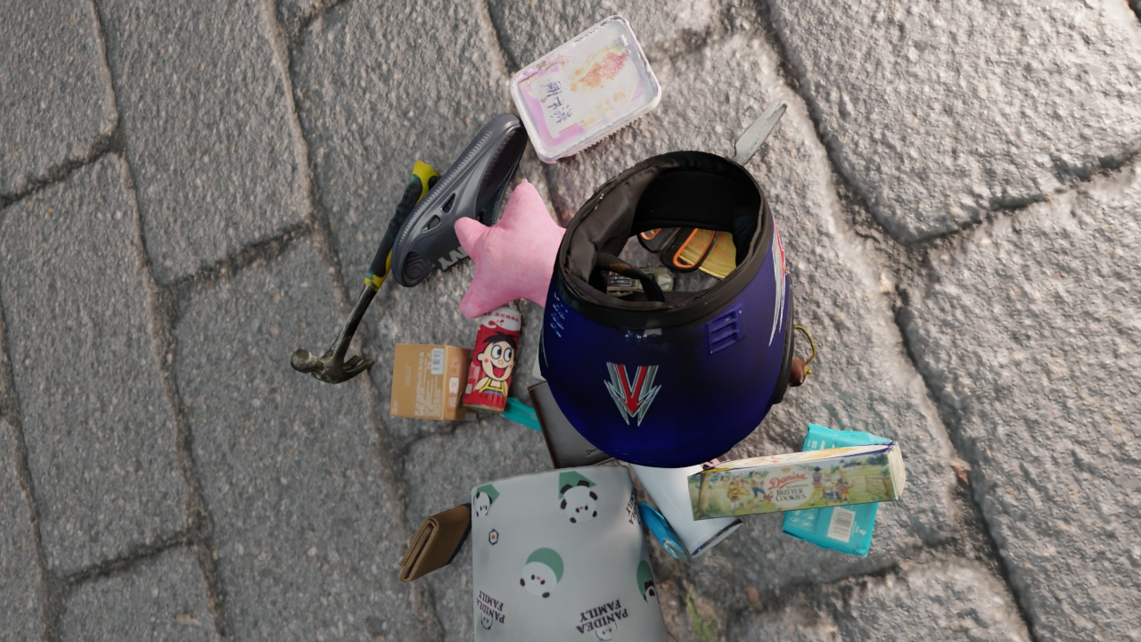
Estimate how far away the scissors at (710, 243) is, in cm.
93.6
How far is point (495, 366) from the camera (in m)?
1.016
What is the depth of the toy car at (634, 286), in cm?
100.3
